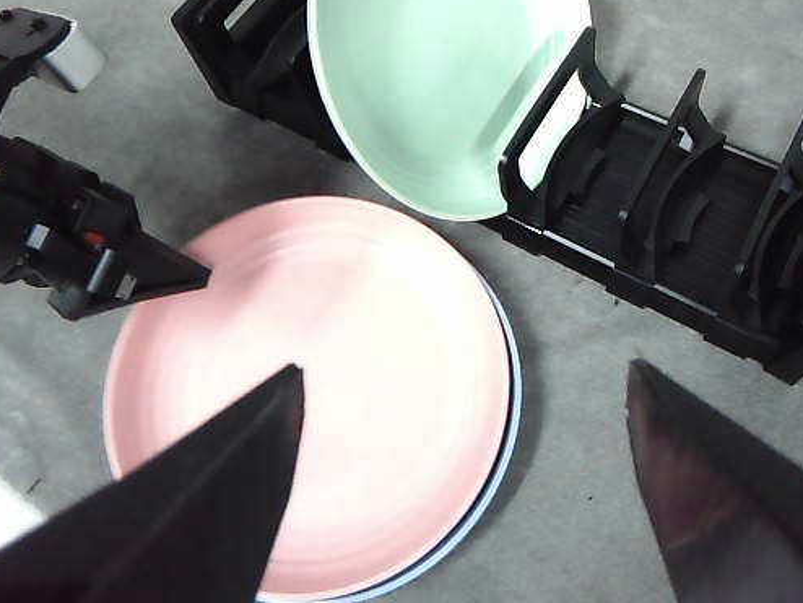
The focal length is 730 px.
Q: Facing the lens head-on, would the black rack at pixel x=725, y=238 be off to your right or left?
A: Left.
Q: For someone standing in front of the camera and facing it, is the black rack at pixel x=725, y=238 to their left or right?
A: Left.
